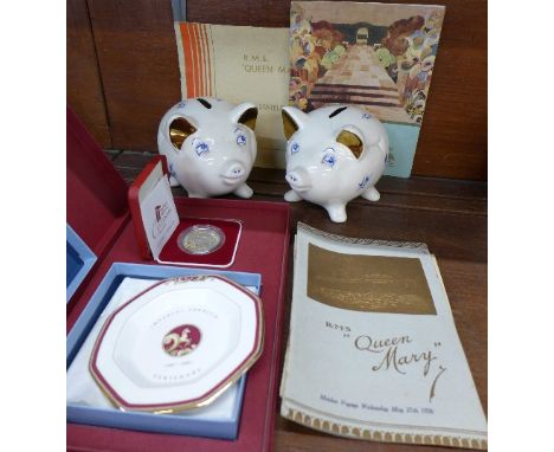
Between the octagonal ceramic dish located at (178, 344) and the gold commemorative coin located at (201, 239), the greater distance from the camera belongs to the gold commemorative coin.
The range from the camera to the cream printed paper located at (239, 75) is 65.5 cm.
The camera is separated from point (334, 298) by 53.5 cm.
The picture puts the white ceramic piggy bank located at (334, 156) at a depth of 57.3 cm.
